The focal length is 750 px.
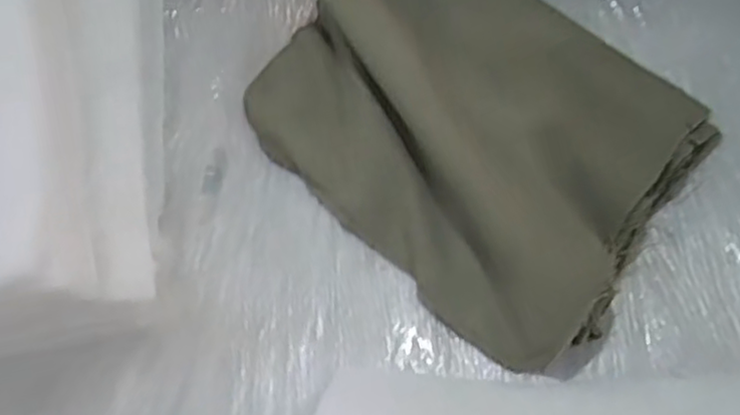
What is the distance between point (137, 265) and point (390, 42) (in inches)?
13.85

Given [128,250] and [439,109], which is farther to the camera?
[439,109]

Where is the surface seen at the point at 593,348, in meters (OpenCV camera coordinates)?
(0.209, 0.132, 0.681)

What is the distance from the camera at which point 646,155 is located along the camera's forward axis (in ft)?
2.395

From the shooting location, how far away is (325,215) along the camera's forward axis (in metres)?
0.784

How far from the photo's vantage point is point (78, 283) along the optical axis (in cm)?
63.0

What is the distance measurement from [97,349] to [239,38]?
40.8 cm

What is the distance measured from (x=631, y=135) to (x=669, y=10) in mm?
250

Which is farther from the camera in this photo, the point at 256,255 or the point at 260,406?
the point at 256,255

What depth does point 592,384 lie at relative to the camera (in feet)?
2.161

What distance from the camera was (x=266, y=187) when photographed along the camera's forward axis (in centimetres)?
81.1

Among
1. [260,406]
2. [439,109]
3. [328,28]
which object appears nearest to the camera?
[260,406]

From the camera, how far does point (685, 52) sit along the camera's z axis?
851mm

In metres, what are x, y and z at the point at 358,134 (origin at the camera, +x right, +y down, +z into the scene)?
(-0.010, -0.077, 0.792)

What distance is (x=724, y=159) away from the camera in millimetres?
763

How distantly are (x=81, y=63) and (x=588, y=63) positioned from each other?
1.729 ft

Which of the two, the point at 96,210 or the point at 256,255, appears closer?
the point at 96,210

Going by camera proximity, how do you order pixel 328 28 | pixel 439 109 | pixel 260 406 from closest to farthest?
pixel 260 406 < pixel 439 109 < pixel 328 28

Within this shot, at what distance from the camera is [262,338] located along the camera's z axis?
28.15 inches

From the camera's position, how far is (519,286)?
68.3cm

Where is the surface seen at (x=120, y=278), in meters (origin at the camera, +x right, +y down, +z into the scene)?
(-0.213, 0.061, 0.669)

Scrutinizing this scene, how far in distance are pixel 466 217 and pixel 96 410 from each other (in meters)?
0.377

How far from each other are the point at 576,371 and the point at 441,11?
43.1cm
